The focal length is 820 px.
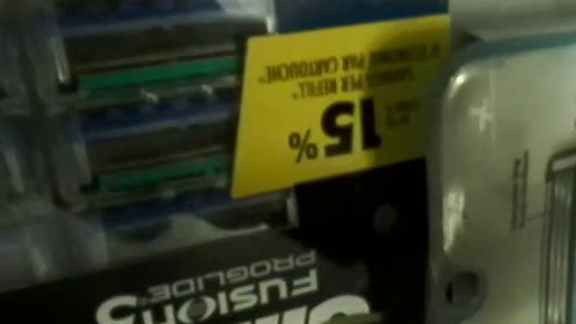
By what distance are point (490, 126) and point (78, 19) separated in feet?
0.231

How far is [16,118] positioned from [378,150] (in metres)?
0.065

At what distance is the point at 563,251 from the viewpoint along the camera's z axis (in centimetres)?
15.8

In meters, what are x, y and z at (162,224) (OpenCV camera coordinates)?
(-0.022, 0.012, 0.158)

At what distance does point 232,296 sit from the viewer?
0.168 m

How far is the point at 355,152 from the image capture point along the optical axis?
0.165 m

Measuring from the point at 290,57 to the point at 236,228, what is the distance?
35 millimetres

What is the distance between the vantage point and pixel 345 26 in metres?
0.154

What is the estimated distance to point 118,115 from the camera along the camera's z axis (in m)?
0.149

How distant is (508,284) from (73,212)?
81 mm

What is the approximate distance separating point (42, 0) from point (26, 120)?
0.066ft

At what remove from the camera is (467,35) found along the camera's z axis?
0.162 m

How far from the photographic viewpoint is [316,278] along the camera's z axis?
17.2cm

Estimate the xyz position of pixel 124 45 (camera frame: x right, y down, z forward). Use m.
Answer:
(-0.026, -0.019, 0.145)

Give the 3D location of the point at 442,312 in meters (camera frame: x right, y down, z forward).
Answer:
(0.029, 0.029, 0.152)

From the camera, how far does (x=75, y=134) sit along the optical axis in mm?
148

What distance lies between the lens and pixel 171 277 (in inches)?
6.40
